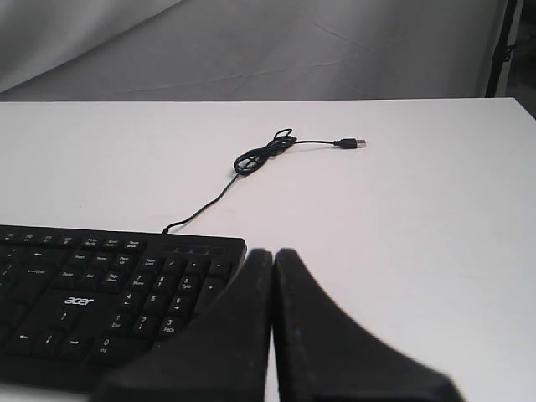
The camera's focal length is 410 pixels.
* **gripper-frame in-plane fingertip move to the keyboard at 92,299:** 12.7 cm to the left and 11.0 cm down.
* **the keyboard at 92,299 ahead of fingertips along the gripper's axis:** 15.4 cm.
